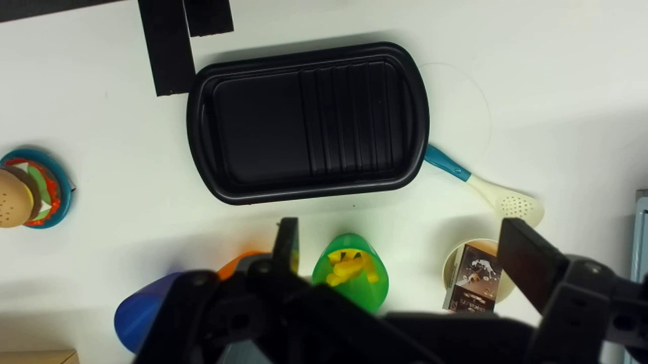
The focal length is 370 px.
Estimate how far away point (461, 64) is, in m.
0.396
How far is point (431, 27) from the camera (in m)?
0.391
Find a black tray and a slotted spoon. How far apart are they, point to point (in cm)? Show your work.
Black tray: at (309, 120), depth ≈ 42.0 cm
Slotted spoon: at (514, 205), depth ≈ 41.9 cm
Offset across the image ≈ 25.0 cm
Depth offset = 42.0 − 41.9 = 0.1 cm
Straight-line distance = √(offset across the image² + depth offset²) = √(25.0² + 0.1²) = 25.0 cm
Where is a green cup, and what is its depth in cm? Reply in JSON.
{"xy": [367, 293], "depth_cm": 40.6}
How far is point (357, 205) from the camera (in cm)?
43.6
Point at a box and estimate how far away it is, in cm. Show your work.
Location: (471, 294)
Edge pixels: (452, 275), (498, 286)
Size in pixels = √((498 − 452)² + (286 − 275)²) = 47 px
True size ≈ 4.7 cm
Distance from the camera = focal length × true size / size in pixels = 370 × 4.7 / 47 = 37.0 cm
